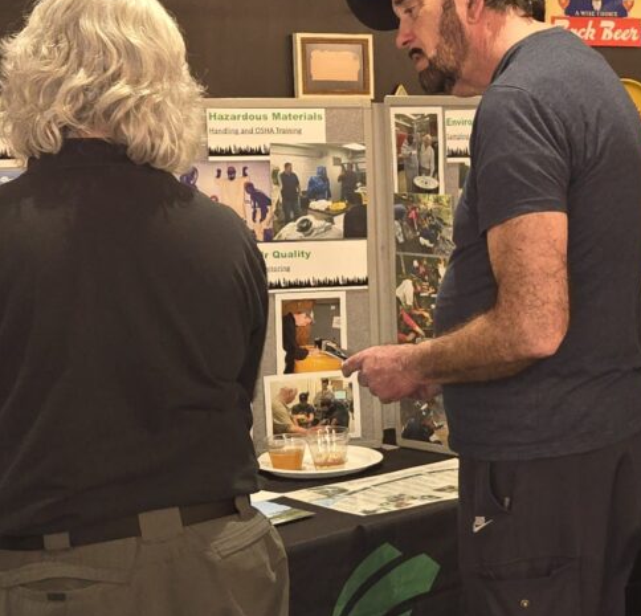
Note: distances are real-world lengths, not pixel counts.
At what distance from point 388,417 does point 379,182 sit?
534mm

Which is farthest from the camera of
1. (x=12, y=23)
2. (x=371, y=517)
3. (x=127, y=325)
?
(x=12, y=23)

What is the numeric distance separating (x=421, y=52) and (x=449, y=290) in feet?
1.32

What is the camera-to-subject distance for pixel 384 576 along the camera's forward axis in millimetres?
2302

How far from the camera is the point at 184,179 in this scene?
263 centimetres

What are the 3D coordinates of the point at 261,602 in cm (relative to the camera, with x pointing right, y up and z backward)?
(-7, -36, -157)

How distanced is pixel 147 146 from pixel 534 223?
1.94ft

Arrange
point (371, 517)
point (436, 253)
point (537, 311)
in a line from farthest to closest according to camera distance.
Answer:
point (436, 253), point (371, 517), point (537, 311)

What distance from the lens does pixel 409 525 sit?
2.32 metres

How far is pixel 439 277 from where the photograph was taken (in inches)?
108

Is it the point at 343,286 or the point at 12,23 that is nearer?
the point at 343,286

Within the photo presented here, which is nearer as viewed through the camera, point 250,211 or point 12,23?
point 250,211

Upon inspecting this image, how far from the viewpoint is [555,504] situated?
1894mm

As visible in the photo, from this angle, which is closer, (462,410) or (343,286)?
(462,410)

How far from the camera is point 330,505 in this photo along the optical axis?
7.80 ft

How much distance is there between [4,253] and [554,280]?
2.59 feet

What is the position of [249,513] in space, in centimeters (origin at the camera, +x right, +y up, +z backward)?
(-9, -25, -158)

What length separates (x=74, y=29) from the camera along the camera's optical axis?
1465 millimetres

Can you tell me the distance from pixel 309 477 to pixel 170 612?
3.60ft

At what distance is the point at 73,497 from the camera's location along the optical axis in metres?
1.44

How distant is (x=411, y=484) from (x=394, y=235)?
1.85ft

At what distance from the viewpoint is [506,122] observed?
5.98 ft

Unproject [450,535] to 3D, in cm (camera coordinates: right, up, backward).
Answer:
(25, -43, -240)
